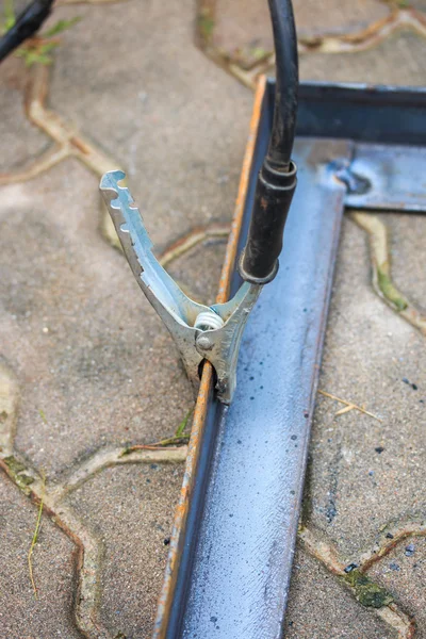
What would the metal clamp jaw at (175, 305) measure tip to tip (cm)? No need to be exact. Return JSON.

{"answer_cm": 15}

